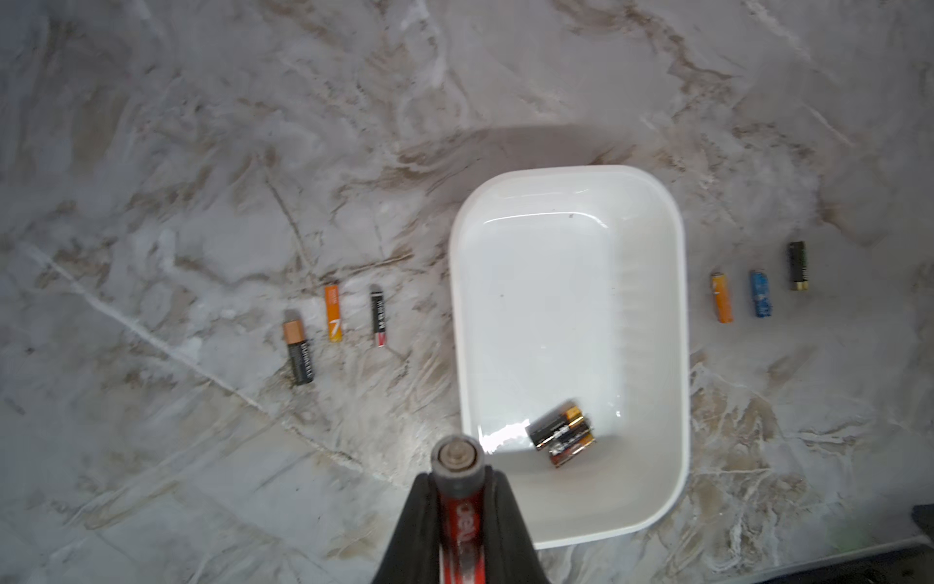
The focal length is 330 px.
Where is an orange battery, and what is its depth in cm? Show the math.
Position in the image: (332, 312)
Endpoints: (330, 285), (335, 341)
Size in pixels = sqrt((335 - 330)^2 + (341 - 285)^2) = 56 px
Physical size: about 4.4 cm
Depth = focal length * physical size / size in pixels = 330 * 4.4 / 56 = 25.9 cm
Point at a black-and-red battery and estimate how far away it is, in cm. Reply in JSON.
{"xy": [378, 315], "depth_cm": 27.3}
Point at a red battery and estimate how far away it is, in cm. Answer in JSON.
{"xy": [460, 521], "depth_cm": 8.0}
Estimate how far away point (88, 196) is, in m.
0.243
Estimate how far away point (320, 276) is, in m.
0.266
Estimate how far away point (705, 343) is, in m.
0.311
